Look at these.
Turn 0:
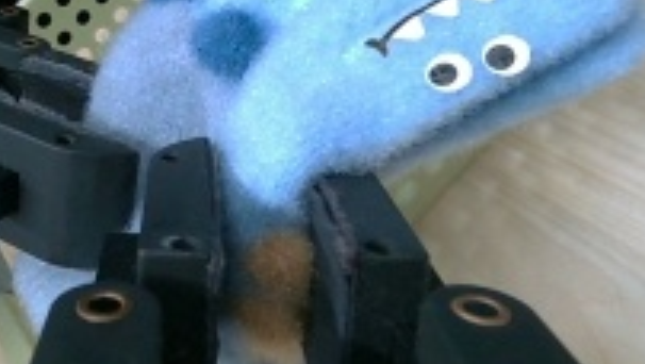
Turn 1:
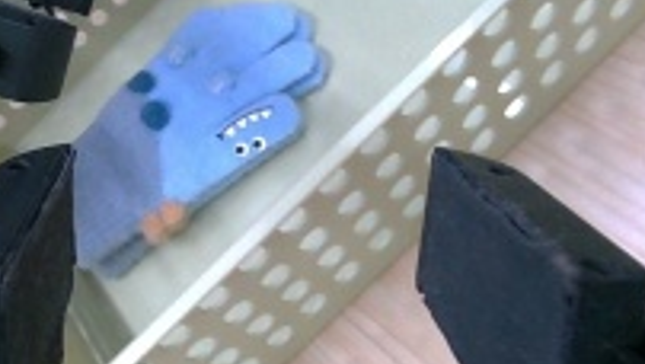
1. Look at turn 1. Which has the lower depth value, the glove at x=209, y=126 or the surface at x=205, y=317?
The surface at x=205, y=317.
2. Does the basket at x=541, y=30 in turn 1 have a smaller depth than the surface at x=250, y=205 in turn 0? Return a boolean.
False
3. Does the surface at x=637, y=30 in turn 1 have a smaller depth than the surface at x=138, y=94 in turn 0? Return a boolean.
False
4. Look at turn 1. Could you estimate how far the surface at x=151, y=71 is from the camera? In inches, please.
About 11.8 in.
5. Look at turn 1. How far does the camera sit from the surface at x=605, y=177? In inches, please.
About 9.4 in.
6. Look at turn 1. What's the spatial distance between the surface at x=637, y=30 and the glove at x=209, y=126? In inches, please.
About 6.1 in.
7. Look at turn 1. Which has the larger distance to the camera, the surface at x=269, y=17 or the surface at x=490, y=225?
The surface at x=269, y=17.
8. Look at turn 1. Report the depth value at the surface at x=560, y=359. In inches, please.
About 3.0 in.
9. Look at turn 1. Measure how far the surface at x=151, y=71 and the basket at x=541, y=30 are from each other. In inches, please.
About 6.4 in.
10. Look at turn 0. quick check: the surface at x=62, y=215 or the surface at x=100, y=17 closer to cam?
The surface at x=62, y=215.
